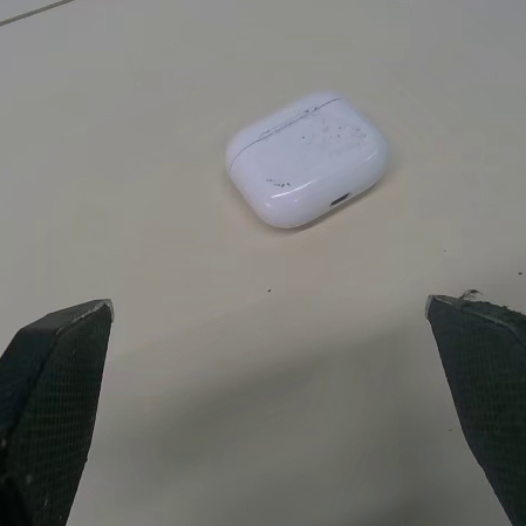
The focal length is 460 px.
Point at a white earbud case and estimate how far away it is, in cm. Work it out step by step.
Location: (315, 154)
Endpoints: (242, 194), (372, 123)
Apparent size = √((372 - 242)² + (194 - 123)²) = 148 px
True size ≈ 5.0 cm
Depth = focal length × true size / apparent size = 460 × 5.0 / 148 = 15.5 cm
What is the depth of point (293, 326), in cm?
13.8
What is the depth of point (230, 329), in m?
0.14
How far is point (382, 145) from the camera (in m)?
0.15
